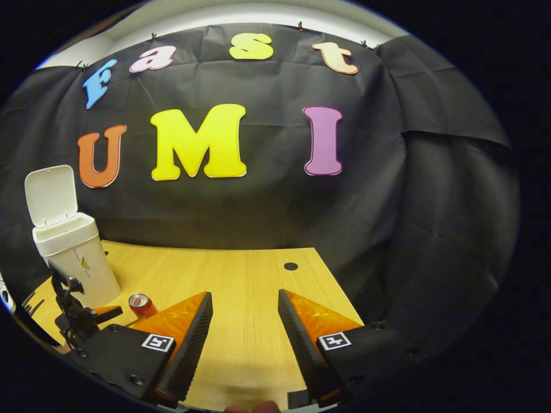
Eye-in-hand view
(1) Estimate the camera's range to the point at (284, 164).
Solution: 64.8 centimetres
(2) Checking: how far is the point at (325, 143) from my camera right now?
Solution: 64.5 centimetres
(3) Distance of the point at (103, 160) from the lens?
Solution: 48.7 centimetres
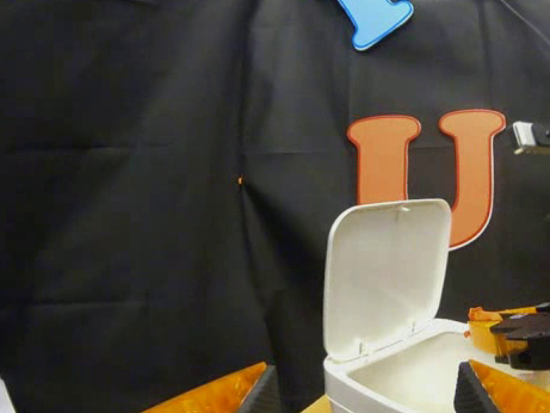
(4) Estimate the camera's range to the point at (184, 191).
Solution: 81.8 centimetres
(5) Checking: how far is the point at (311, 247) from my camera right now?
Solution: 81.9 centimetres
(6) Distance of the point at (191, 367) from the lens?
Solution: 81.6 centimetres
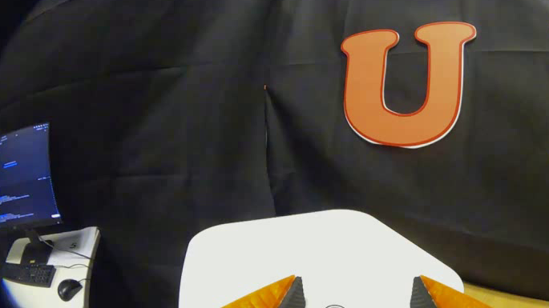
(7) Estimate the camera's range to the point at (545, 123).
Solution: 20.9 centimetres
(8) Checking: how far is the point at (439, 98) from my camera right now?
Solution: 36.5 centimetres
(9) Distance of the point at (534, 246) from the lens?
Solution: 22.0 centimetres
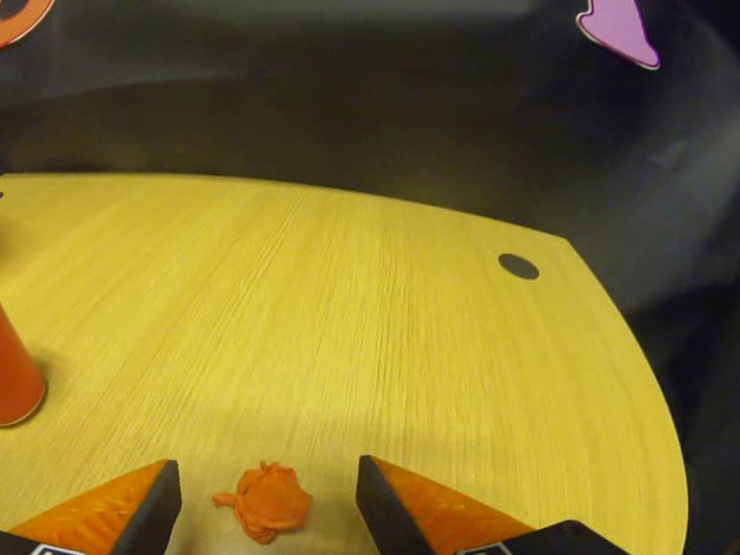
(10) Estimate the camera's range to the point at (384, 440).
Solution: 21.7 centimetres
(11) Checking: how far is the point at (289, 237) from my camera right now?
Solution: 40.8 centimetres
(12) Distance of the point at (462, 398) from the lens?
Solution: 26.1 centimetres
